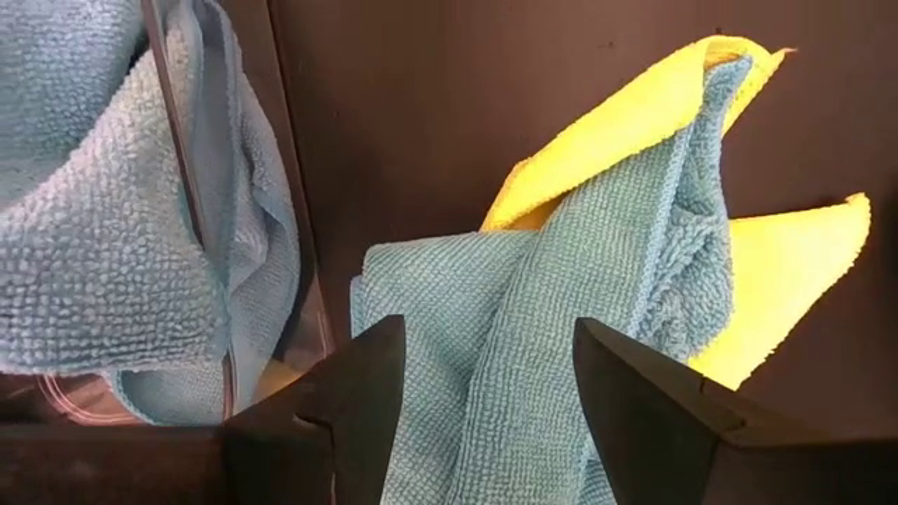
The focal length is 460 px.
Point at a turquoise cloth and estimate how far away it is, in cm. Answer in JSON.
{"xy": [622, 264], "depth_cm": 13.4}
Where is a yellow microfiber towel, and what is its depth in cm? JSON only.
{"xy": [796, 247], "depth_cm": 15.7}
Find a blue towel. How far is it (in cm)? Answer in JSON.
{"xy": [129, 306], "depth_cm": 8.0}
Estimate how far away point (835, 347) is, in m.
0.171
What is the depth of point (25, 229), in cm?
7.2
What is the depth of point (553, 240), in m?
0.138
